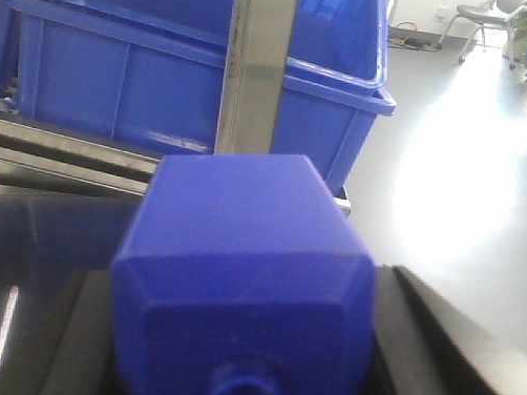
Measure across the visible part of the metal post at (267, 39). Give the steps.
True size ≈ 6.2 cm
Endpoints: (230, 34), (289, 43)
Size in the image = √((289 − 230)² + (43 − 34)²) = 60 px
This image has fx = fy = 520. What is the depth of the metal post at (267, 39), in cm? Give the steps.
Depth = focal length × true size / size in the image = 520 × 6.2 / 60 = 53.7 cm
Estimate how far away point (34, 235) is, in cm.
54.9
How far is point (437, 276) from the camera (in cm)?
190.5
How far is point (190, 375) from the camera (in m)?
0.08
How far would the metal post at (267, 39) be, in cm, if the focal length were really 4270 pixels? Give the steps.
Depth = focal length × true size / size in the image = 4270 × 6.2 / 60 = 441.2 cm
